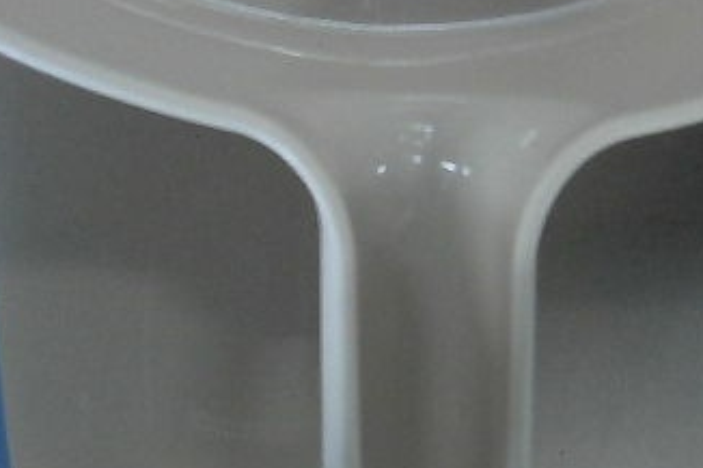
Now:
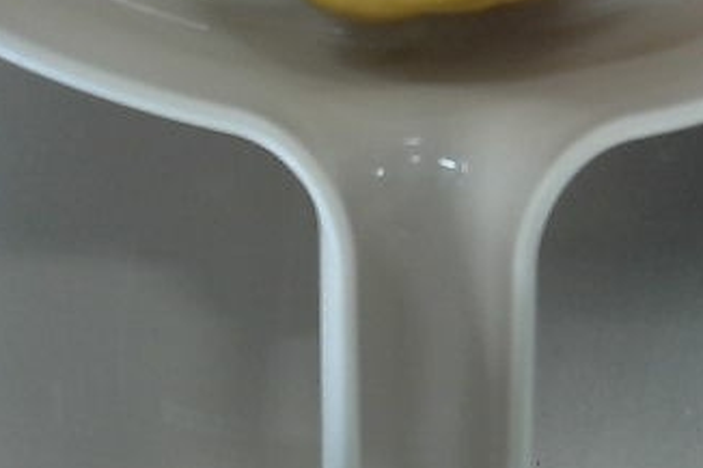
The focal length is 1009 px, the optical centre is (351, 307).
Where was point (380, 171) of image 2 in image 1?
[381, 168]
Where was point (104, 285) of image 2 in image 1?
[126, 297]
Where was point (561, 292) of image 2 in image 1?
[575, 280]
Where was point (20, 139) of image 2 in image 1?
[38, 158]
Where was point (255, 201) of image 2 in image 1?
[269, 207]
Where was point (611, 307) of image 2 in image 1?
[625, 293]
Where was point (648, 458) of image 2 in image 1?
[671, 442]
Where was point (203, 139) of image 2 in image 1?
[216, 148]
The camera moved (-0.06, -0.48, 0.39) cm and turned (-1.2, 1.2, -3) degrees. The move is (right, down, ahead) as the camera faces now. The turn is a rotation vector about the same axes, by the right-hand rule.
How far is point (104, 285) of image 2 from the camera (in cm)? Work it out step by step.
Same point in image 1: (126, 297)
Lens distortion: small
With the camera's turn undone = (126, 297) rotated by (1.2, -1.2, 3) degrees = (105, 263)
Shift in y = 263 − 285 = -22 px
Pixels from centre = 263 − 307 = -44 px
Depth = (focal length × move down − pixels from centre × move ahead) / shift = (1009 × (-0.48) − (-44) × 0.39) / (-22) = (-484.32 − (-17.16)) / (-22) = -467.16 / (-22) = 21.2 cm
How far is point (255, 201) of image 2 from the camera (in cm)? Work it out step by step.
Same point in image 1: (269, 207)
Lens distortion: small
With the camera's turn undone = (269, 207) rotated by (1.2, -1.2, 3) degrees = (253, 181)
Shift in y = 181 − 201 = -20 px
Pixels from centre = 181 − 307 = -126 px
Depth = (focal length × move down − pixels from centre × move ahead) / shift = (1009 × (-0.48) − (-126) × 0.39) / (-20) = (-484.32 − (-49.14)) / (-20) = -435.18 / (-20) = 21.8 cm
